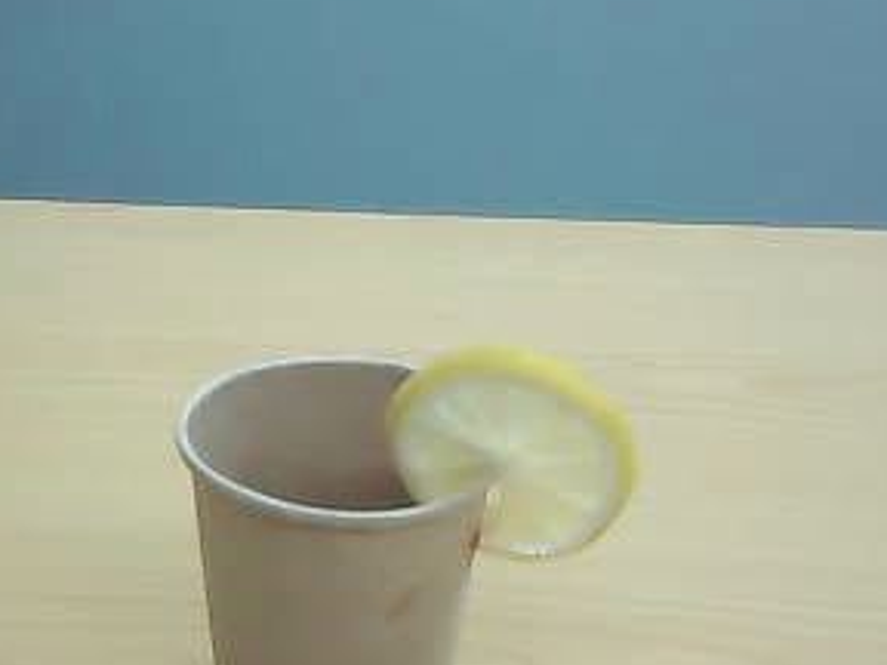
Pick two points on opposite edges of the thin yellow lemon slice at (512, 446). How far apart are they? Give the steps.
Actual size ≈ 5.3 cm
Endpoints: (407, 378), (618, 516)
Size in the image = √((618 − 407)² + (516 − 378)²) = 252 px
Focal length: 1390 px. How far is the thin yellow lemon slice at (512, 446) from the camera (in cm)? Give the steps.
Depth = focal length × actual size ÷ size in the image = 1390 × 5.3 ÷ 252 = 29.2 cm
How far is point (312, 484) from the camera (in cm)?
35.4
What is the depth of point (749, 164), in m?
0.716
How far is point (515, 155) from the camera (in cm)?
71.7
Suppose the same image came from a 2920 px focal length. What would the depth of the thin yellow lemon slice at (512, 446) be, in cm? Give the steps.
Depth = focal length × actual size ÷ size in the image = 2920 × 5.3 ÷ 252 = 61.4 cm
